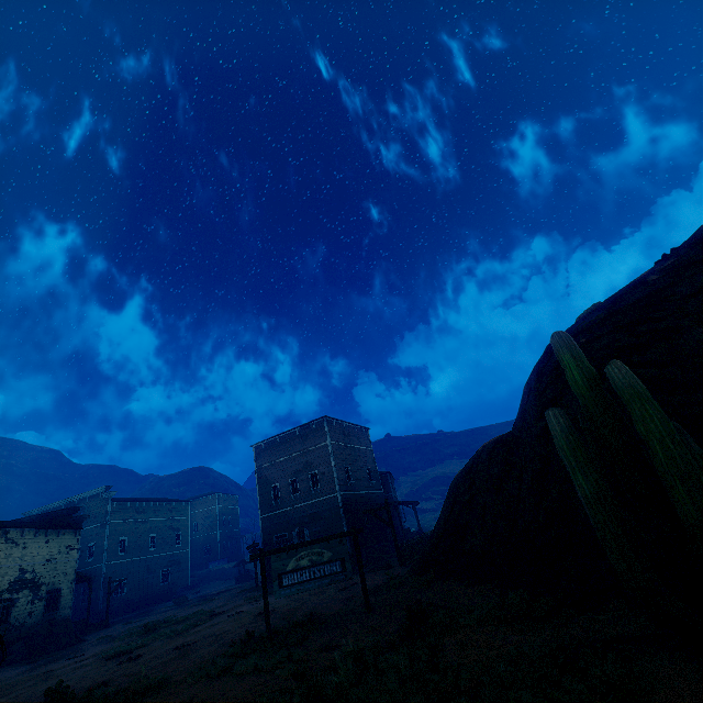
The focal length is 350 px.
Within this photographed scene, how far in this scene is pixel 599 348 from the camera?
352 inches

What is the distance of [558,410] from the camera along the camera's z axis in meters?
5.21

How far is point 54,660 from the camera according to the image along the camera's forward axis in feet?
54.5

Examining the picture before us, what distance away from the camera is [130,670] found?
10336mm

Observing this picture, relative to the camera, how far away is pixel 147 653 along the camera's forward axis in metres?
12.3

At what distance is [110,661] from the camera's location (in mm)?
12414

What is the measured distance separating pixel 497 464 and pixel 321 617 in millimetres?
7294

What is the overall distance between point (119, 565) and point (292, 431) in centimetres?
2636

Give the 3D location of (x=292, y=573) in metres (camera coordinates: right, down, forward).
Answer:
(-1.75, 6.63, 10.48)

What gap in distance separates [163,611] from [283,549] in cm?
2739

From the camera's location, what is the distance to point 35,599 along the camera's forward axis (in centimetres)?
2295

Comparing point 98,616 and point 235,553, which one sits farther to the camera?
point 235,553

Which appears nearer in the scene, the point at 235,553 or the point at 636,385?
the point at 636,385

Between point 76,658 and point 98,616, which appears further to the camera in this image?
point 98,616

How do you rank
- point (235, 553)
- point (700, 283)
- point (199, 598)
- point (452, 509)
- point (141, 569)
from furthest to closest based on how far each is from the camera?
point (235, 553) > point (141, 569) > point (199, 598) > point (452, 509) > point (700, 283)

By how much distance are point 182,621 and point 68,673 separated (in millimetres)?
7707

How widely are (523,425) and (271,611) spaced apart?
12.6m

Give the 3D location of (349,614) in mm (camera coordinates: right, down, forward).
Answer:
(-49, 7894, 10547)

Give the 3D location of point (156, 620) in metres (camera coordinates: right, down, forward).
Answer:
(-12.55, 17.29, 22.62)

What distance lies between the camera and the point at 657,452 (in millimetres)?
4250

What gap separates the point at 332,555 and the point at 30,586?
25175 mm

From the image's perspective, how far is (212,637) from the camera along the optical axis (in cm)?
1222

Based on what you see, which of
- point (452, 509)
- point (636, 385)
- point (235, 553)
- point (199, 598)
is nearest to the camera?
point (636, 385)
